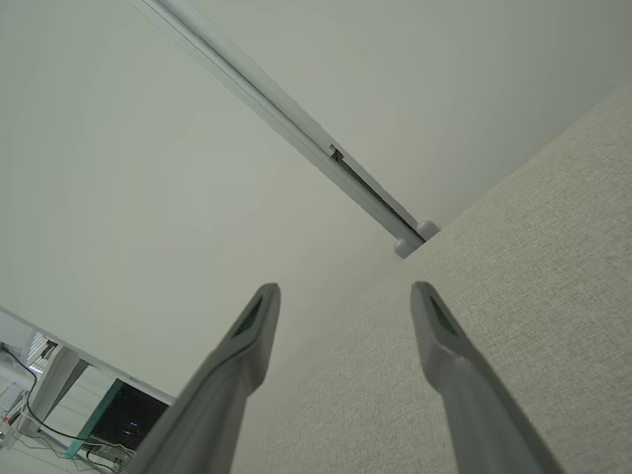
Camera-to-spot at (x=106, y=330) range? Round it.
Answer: 1.00 meters.
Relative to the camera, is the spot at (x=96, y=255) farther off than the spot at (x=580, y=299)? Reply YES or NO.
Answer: YES.
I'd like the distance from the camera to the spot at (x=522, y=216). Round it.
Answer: 0.28 meters.
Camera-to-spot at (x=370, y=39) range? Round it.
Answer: 0.56 meters.
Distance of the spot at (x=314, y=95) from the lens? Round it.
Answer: 0.62 meters.
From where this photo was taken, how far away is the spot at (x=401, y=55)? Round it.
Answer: 0.56 meters.
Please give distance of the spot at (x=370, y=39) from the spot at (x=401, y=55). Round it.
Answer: 0.06 meters.
